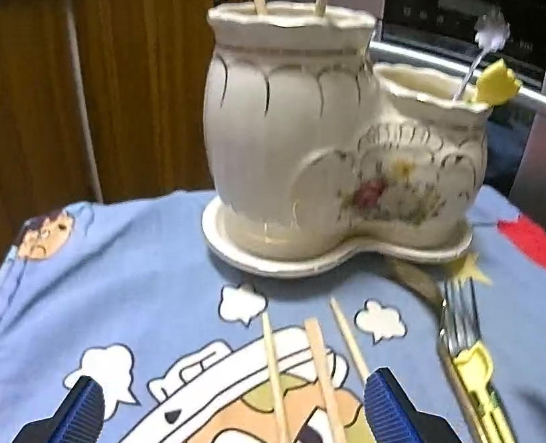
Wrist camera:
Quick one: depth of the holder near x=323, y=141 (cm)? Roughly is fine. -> Depth: 19 centimeters.
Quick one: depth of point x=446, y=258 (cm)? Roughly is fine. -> Depth: 24 centimeters.
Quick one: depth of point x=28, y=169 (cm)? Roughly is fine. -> Depth: 80 centimeters.
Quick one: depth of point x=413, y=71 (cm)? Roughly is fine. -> Depth: 25 centimeters.
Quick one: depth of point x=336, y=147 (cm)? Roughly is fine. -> Depth: 19 centimeters.
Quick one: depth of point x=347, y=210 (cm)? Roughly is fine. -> Depth: 22 centimeters.
